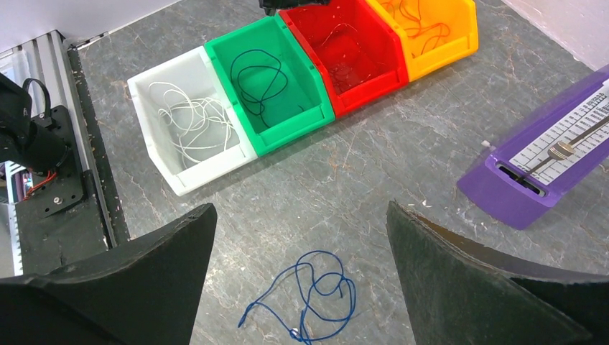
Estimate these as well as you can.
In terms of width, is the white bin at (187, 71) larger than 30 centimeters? No
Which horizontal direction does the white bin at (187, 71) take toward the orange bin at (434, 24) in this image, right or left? Right
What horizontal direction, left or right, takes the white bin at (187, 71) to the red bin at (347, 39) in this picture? Right
